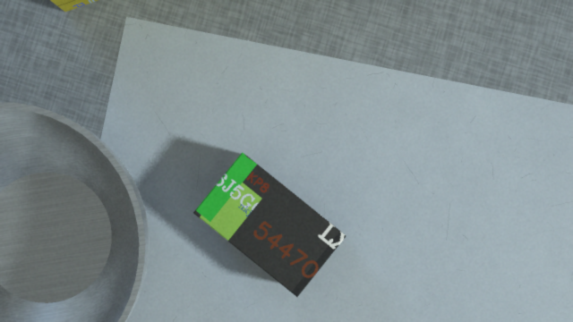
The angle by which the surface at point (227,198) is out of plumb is 90°.
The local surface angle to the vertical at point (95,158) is 34°.
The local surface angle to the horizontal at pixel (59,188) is 0°.
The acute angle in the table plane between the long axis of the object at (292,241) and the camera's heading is 52°.
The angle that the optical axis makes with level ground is 88°.
